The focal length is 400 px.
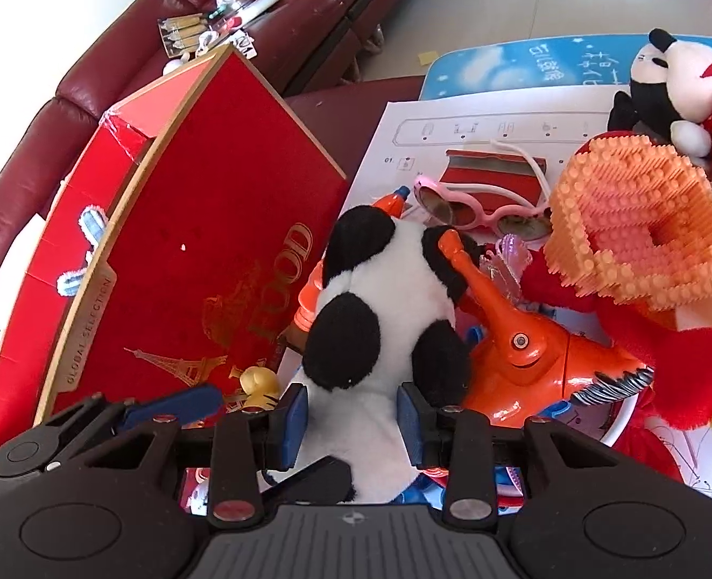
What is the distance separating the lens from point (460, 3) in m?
1.406

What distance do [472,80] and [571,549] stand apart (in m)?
0.486

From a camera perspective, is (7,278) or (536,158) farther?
(7,278)

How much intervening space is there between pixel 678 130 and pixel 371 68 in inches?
58.49

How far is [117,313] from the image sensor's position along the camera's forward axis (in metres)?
0.238

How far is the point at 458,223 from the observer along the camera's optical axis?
0.972 ft

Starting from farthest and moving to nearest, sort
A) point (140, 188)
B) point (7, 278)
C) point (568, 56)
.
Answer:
1. point (7, 278)
2. point (568, 56)
3. point (140, 188)

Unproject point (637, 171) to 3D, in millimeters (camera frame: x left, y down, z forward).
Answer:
(-127, -54, 143)

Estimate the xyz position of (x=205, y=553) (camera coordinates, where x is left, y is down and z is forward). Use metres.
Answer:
(0.021, 0.037, 0.045)

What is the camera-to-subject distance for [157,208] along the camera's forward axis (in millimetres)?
253

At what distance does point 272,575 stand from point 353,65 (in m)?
1.593

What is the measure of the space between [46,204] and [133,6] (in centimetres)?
96.3

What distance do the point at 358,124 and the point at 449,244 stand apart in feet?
1.336

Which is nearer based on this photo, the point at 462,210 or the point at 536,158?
the point at 462,210

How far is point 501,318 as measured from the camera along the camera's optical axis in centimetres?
17.0

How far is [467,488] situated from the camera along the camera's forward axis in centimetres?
6.2

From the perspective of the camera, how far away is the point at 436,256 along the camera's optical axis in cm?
18.6

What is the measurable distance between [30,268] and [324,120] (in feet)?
1.558

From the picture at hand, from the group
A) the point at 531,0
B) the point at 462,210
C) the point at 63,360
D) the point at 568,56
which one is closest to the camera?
the point at 63,360

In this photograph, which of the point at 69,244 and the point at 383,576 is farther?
the point at 69,244

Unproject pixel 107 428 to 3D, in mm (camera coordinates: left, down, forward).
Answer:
(110, 61, 145)

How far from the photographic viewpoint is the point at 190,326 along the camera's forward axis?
29.5 centimetres

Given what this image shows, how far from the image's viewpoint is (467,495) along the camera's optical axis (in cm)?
6.0
